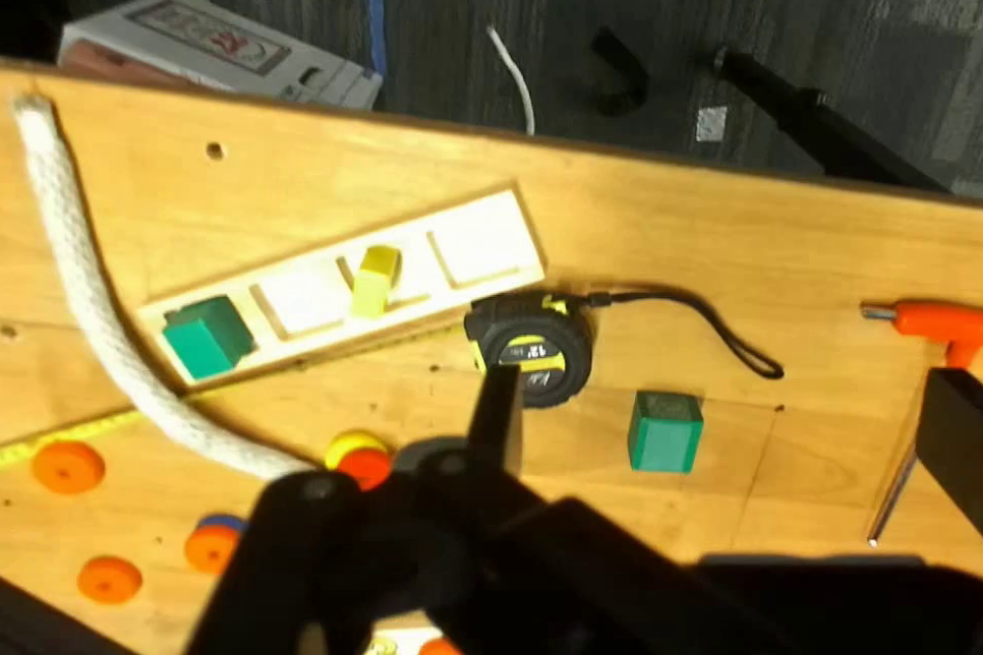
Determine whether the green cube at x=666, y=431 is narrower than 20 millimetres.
nope
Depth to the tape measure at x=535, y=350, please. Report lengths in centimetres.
about 39.6 centimetres
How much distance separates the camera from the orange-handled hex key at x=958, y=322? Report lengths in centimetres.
about 41.9 centimetres
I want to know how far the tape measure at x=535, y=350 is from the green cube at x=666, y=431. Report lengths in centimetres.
about 9.6 centimetres
